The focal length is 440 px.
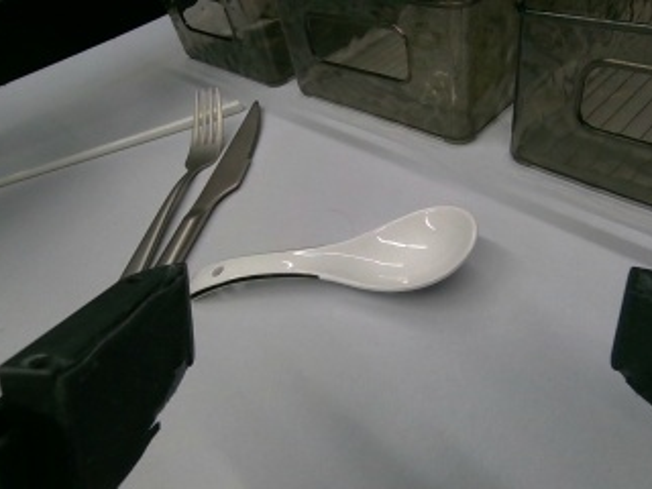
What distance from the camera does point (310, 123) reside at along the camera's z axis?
30.0 centimetres

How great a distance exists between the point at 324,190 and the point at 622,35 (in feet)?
0.491

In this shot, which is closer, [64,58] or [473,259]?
[473,259]

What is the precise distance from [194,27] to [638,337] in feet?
1.346

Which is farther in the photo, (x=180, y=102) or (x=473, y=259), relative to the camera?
(x=180, y=102)

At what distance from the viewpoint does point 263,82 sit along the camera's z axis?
0.356 meters

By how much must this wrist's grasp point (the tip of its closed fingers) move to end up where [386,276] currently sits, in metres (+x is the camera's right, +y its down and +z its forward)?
(0.010, 0.007, 0.082)

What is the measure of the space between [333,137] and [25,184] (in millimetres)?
227

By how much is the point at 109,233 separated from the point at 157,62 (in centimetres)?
25.5

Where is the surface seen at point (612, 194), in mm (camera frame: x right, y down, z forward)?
(132, -23, 195)

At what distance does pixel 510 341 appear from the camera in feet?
0.521

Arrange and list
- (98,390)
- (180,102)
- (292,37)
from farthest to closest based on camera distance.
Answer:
(180,102)
(292,37)
(98,390)

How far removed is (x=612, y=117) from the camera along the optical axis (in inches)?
9.05

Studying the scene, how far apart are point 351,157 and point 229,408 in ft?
0.506

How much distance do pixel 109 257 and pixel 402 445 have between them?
188 mm

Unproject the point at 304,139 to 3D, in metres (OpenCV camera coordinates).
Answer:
(-0.013, -0.067, 0.287)

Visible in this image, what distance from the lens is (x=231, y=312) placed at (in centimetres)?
20.1

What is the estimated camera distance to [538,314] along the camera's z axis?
16.3cm

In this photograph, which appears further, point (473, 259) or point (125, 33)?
point (125, 33)

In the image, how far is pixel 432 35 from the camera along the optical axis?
214mm

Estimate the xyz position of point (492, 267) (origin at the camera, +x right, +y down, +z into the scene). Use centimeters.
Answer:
(7.0, 1.0, 18.3)

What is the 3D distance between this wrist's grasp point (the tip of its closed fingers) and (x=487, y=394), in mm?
70

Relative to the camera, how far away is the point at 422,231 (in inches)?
7.63

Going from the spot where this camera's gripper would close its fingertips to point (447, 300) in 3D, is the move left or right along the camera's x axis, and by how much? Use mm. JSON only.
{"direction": "right", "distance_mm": 33}

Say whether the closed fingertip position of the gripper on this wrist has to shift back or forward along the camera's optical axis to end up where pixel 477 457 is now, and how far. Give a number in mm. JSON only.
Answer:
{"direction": "forward", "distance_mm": 24}

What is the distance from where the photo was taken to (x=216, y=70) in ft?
1.309

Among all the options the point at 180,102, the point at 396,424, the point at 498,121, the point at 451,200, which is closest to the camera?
the point at 396,424
